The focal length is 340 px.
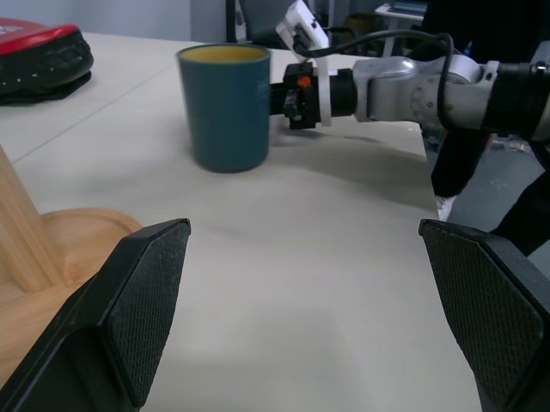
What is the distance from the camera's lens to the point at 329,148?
0.364 meters

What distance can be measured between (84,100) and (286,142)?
296 mm

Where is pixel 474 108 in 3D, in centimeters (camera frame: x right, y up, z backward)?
(17.0, 8.4, -28.5)

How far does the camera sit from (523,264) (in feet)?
0.224

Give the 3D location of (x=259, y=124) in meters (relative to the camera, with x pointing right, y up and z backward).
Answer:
(-0.014, 0.074, -0.299)

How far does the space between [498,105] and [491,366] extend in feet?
0.909

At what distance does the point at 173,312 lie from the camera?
8.8cm

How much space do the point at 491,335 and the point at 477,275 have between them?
12 mm

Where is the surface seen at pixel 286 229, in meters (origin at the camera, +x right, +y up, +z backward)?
(0.009, -0.017, -0.261)

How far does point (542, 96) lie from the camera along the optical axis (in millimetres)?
263

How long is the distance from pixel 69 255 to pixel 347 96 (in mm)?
271

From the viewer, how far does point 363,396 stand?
0.163 m

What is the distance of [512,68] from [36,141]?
1.522 feet

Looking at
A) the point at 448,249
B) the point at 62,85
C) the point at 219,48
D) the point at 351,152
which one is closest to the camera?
the point at 448,249

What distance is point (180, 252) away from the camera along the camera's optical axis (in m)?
0.094

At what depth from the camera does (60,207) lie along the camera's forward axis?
10.72 inches

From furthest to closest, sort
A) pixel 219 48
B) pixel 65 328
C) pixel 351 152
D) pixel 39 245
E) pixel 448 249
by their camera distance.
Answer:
1. pixel 351 152
2. pixel 219 48
3. pixel 39 245
4. pixel 448 249
5. pixel 65 328

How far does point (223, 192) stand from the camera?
298 mm

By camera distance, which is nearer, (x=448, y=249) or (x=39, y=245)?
(x=448, y=249)

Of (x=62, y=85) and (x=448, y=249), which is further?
(x=62, y=85)

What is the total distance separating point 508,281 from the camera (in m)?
0.065

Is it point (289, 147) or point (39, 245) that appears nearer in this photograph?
point (39, 245)

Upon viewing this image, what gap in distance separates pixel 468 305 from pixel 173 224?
7.6 centimetres
